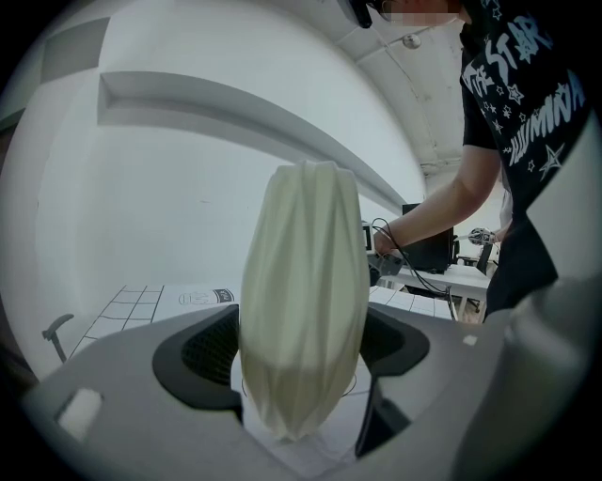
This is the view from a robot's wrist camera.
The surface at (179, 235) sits 43.5 cm from the camera.
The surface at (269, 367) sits 7.3 cm from the camera.
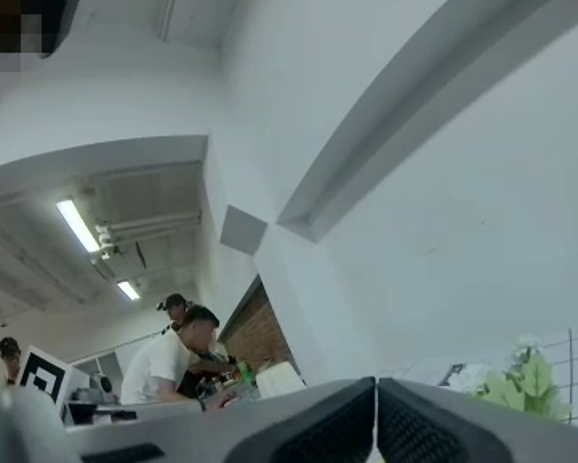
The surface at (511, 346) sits 32.2 cm from the camera.
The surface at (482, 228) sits 47.0 cm from the camera.
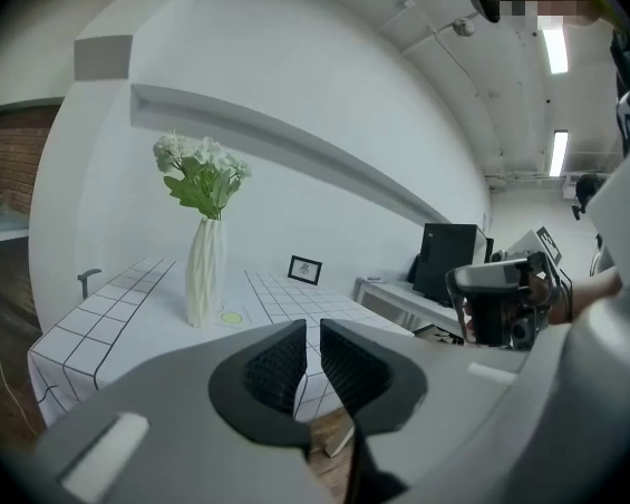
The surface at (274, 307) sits 47.0 cm from the camera.
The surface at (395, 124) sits 97.7 cm from the camera.
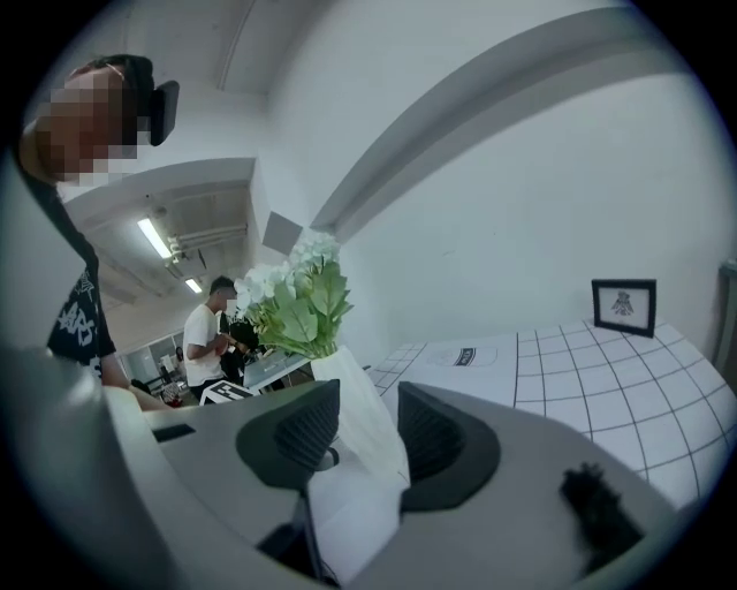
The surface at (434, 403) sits 7.7 cm from the camera.
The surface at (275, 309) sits 18.1 cm from the camera.
